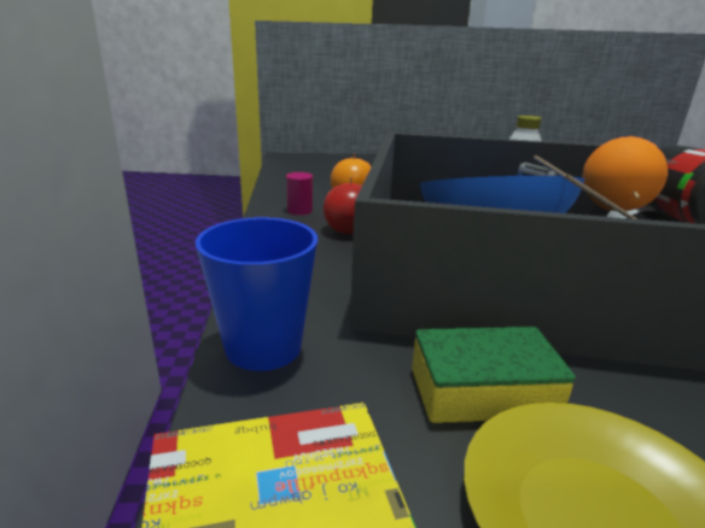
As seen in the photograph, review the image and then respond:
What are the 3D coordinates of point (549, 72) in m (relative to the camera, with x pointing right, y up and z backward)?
(0.407, 0.394, -1.021)

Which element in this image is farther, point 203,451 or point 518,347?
point 518,347

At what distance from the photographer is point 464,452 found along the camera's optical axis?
311 mm

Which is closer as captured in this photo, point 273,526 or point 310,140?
point 273,526

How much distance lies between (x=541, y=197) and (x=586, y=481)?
9.97 inches

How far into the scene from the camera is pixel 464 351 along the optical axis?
348 mm

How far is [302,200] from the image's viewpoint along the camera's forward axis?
69.0cm

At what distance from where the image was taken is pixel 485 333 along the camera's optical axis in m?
0.370

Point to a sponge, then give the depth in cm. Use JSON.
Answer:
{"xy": [487, 371], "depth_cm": 32.8}

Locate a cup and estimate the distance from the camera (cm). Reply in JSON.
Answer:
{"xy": [260, 289], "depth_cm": 33.5}

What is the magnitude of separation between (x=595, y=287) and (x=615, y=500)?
163mm

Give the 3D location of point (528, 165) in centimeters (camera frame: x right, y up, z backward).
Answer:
(20.3, 11.4, -57.0)

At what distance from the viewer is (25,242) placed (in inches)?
27.28

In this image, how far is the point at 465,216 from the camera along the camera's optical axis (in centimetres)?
37.6

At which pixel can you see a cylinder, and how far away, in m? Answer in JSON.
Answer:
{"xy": [299, 193], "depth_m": 0.685}

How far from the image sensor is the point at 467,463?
0.279 metres

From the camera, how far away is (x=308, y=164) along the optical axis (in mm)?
963

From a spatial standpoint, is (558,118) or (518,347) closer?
(518,347)

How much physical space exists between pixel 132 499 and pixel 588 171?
1.051 metres

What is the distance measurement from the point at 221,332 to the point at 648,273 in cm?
32.9
